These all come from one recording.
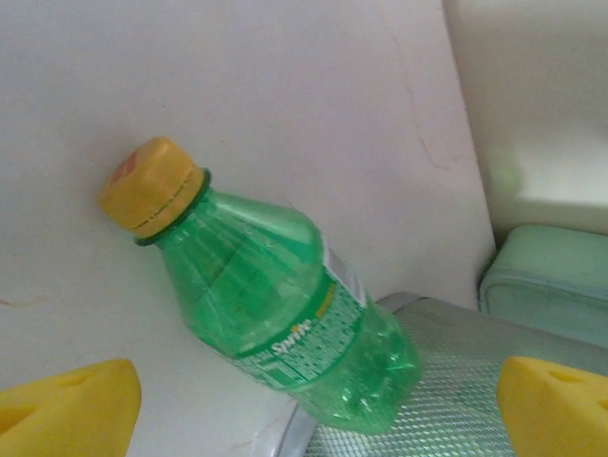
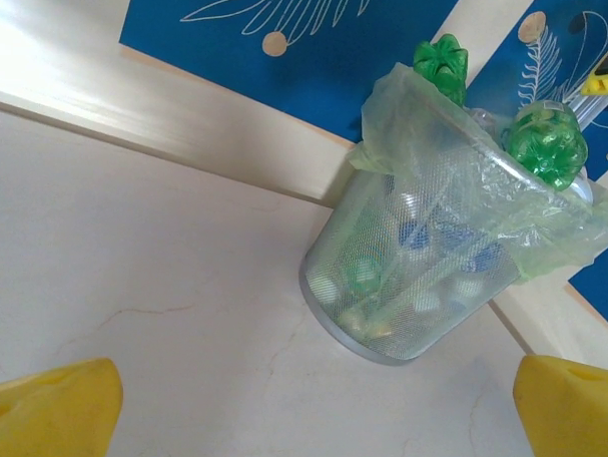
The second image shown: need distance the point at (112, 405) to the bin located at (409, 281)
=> 0.368m
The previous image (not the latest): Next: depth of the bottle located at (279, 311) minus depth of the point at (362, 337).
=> -0.026m
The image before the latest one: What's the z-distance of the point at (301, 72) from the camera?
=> 0.182m
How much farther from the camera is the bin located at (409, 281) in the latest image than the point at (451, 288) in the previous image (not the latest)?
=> 0.058m
